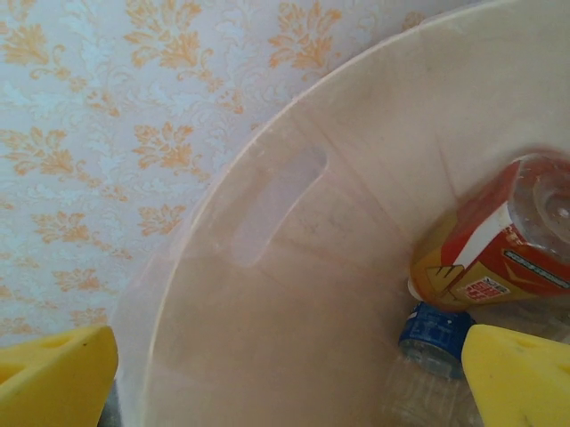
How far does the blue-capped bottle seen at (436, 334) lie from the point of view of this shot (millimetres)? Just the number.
307
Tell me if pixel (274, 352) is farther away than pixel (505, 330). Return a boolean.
True
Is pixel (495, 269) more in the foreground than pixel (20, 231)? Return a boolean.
True
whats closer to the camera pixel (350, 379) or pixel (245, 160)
pixel (245, 160)
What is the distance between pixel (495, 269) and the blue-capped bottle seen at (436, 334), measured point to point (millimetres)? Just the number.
132
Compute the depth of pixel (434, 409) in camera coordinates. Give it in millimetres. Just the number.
302
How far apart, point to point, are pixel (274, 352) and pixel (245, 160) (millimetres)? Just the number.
128
